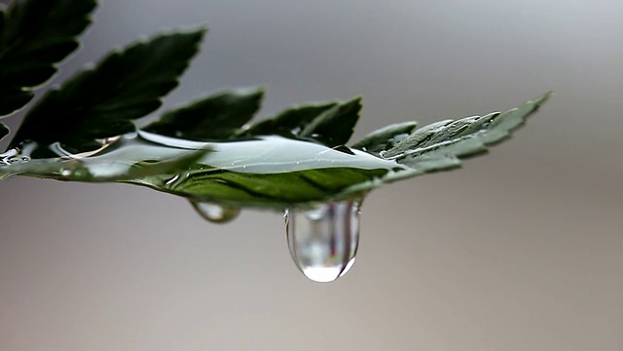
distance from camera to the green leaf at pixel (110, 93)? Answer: Approximately 6.1 cm.
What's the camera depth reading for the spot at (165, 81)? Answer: Approximately 6.1 cm.
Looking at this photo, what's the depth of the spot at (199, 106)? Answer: Approximately 6.5 cm.
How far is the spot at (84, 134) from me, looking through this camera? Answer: Approximately 6.3 cm.
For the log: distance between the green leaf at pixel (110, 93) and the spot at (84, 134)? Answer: Approximately 0.4 cm.
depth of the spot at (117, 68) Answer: Approximately 6.0 cm.
